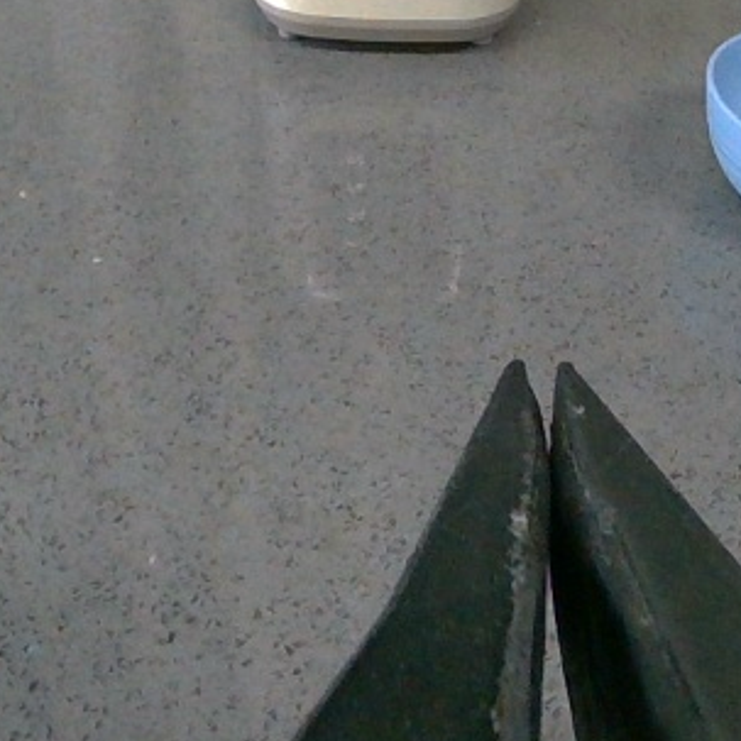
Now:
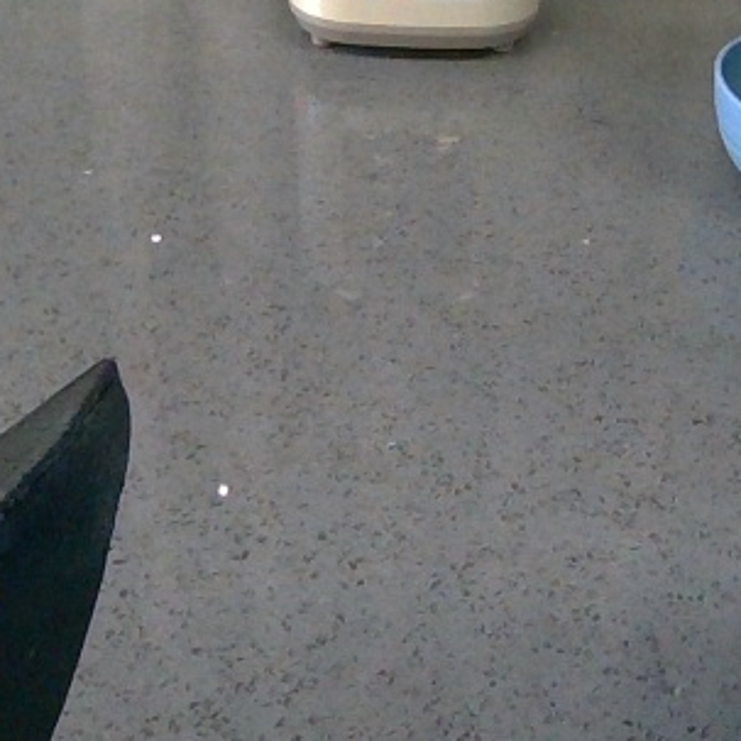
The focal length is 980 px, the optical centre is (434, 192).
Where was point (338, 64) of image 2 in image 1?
[305, 59]
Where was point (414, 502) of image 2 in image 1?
[361, 575]
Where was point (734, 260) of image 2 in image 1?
[722, 284]
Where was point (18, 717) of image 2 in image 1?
on the gripper
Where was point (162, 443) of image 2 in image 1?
[88, 504]
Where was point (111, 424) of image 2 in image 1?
on the gripper
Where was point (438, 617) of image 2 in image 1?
hidden
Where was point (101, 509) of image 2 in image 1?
on the gripper
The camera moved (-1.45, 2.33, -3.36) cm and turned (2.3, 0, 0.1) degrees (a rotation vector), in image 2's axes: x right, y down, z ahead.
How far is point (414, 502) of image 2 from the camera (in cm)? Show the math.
Same point in image 1: (361, 575)
Lens distortion: small
With the camera's turn undone = (361, 575) rotated by (-2.3, 0, -0.1) degrees = (360, 621)
Shift in y = 621 − 502 = 119 px
Pixels from centre = 621 − 192 = 429 px
Depth = (focal length × move down − pixels from centre × move ahead) ÷ shift = (980 × 2.33 − 429 × (-3.36)) ÷ 119 = (2283.4 − (-1441.44)) ÷ 119 = 3724.84 ÷ 119 = 31.3 cm
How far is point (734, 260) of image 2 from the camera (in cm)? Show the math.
Same point in image 1: (722, 284)
Lens distortion: small
With the camera's turn undone = (722, 284) rotated by (-2.3, 0, -0.1) degrees = (724, 323)
Shift in y = 323 − 260 = 63 px
Pixels from centre = 323 − 192 = 131 px
Depth = (focal length × move down − pixels from centre × move ahead) ÷ shift = (980 × 2.33 − 131 × (-3.36)) ÷ 63 = (2283.4 − (-440.16)) ÷ 63 = 2723.56 ÷ 63 = 43.2 cm
